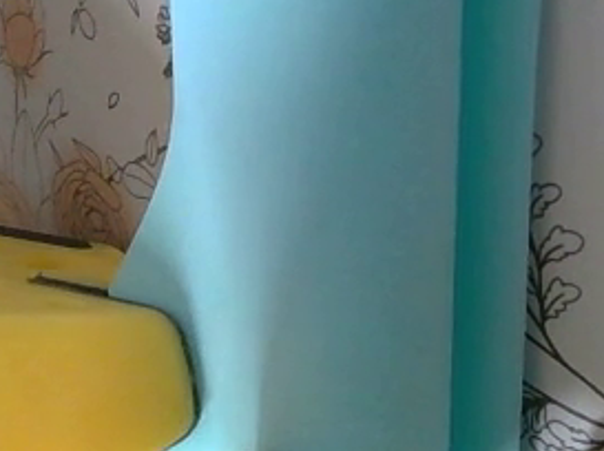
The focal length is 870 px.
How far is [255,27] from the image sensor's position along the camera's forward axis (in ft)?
0.280

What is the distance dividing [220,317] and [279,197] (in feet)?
0.061

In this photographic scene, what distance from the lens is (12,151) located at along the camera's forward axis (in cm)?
18.0

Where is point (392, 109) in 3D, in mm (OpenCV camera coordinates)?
(9, -11, 81)

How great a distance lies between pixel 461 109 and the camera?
0.081m

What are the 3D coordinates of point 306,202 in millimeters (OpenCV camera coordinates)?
(1, -2, 88)

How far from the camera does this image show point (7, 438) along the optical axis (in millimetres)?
99

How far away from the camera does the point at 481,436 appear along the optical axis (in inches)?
3.60

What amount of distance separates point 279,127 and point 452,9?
0.069 ft

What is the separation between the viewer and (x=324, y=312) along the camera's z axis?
0.298 feet

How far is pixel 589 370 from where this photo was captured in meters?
0.088

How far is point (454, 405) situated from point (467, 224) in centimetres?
2.0

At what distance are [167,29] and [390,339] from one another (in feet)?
0.212

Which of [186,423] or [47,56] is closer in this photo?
[186,423]

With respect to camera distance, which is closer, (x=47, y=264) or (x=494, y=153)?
(x=494, y=153)

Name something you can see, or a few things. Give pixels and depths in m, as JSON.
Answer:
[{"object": "sheet", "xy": [337, 76], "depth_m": 0.082}]

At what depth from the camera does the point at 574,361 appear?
0.089 metres

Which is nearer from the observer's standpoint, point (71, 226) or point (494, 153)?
point (494, 153)
